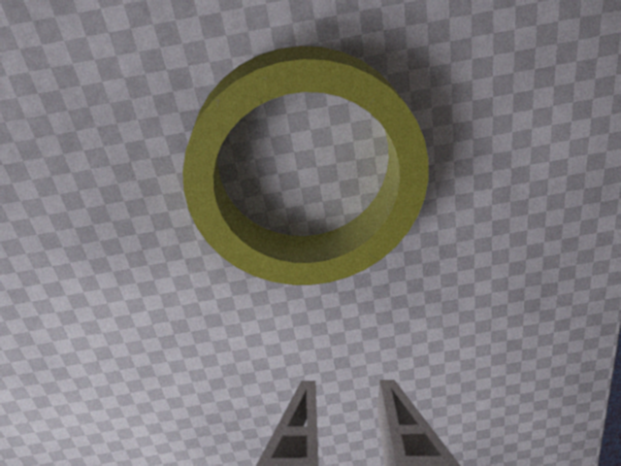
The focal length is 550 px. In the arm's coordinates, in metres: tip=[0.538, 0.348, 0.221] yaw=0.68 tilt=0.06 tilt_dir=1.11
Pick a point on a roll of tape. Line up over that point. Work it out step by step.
Roll of tape: at (339, 243)
Going straight down, the gripper lands at: (309, 172)
Error right in the picture ≈ 0.013 m
Error up in the picture ≈ -0.028 m
Picture right, in the arm's axes = (cos(yaw), sin(yaw)) = (cos(0.68), sin(0.68)) = (0.778, 0.629)
Picture up, in the arm's axes = (-sin(yaw), cos(yaw)) = (-0.629, 0.778)
Move = error right × picture right + error up × picture up = 0.013 × (0.778, 0.629) + (-0.028) × (-0.629, 0.778) = (0.028, -0.014) m
Target = tip + move = (0.538, 0.348) + (0.028, -0.014) = (0.566, 0.334) m
Distance to move = √(0.028² + (-0.014)²) = 0.031 m
Lined up already (within 0.02 m)? 0.031 ≥ 0.02, so no
